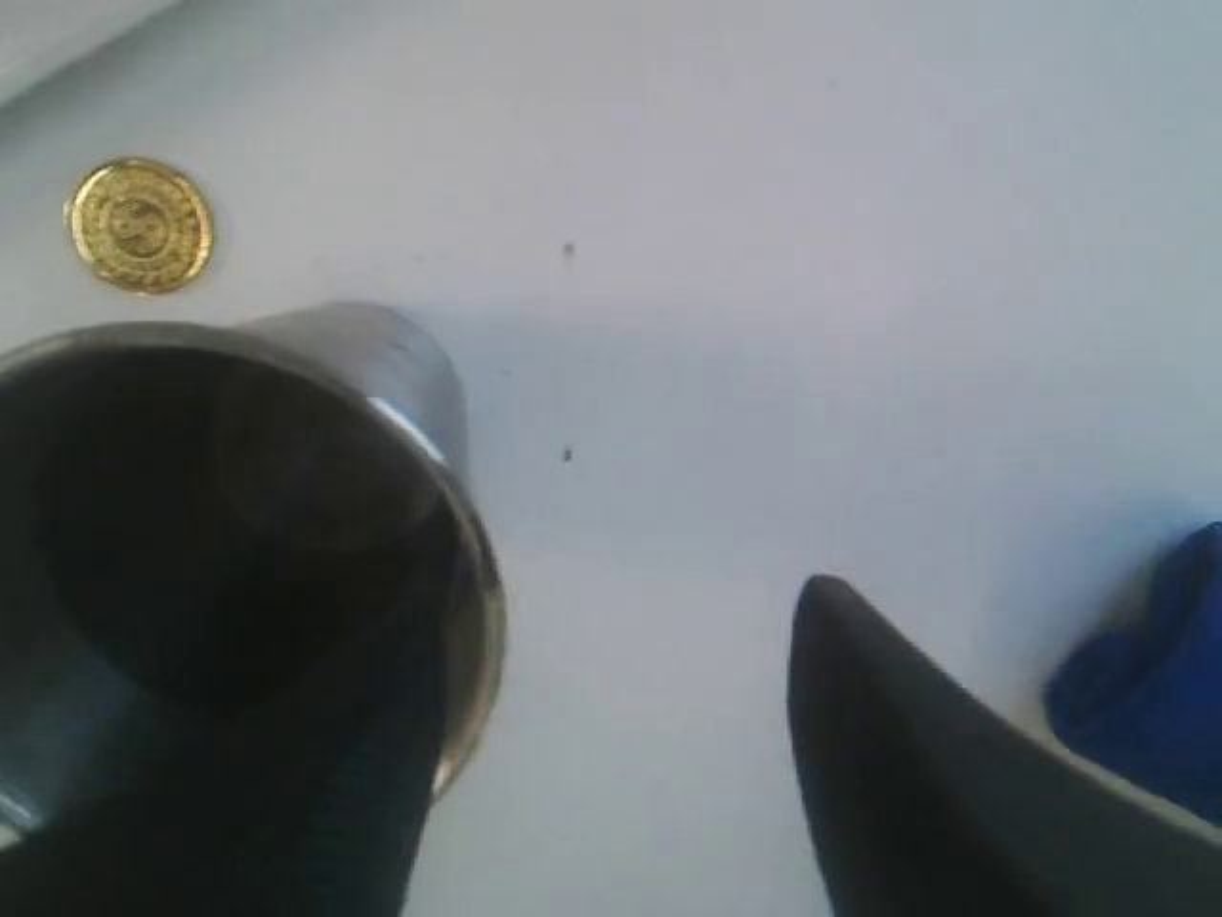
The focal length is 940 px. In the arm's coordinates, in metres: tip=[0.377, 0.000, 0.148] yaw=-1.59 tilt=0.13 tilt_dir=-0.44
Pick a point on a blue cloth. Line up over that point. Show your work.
Blue cloth: pixel (1135, 698)
Where the gripper would land: (579, 416)
Gap right in the image ≈ 0.153 m
Gap up in the image ≈ -0.071 m
Image right, in the arm's axes = (cos(yaw), sin(yaw)) = (cos(-1.59), sin(-1.59)) = (-0.019, -1.000)
Image up, in the arm's axes = (-sin(yaw), cos(yaw)) = (1.000, -0.019)
Move = gap right × image right + gap up × image up = 0.153 × (-0.019, -1.000) + (-0.071) × (1.000, -0.019) = (-0.074, -0.152) m
Goal = tip + move = (0.377, 0.000) + (-0.074, -0.152) = (0.303, -0.152) m
Length of the move = √((-0.074)² + (-0.152)²) = 0.169 m
Lined up to begin with (within 0.02 m)? 0.169 ≥ 0.02, so no
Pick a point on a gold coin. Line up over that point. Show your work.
Gold coin: pixel (138, 214)
Where the gripper would land: (579, 416)
Gap right in the image ≈ -0.111 m
Gap up in the image ≈ 0.051 m
Image right, in the arm's axes = (cos(yaw), sin(yaw)) = (cos(-1.59), sin(-1.59)) = (-0.019, -1.000)
Image up, in the arm's axes = (-sin(yaw), cos(yaw)) = (1.000, -0.019)
Move = gap right × image right + gap up × image up = -0.111 × (-0.019, -1.000) + 0.051 × (1.000, -0.019) = (0.053, 0.110) m
Goal = tip + move = (0.377, 0.000) + (0.053, 0.110) = (0.430, 0.110) m
Length of the move = √(0.053² + 0.110²) = 0.122 m
Lined up to begin with (within 0.02 m)? 0.122 ≥ 0.02, so no
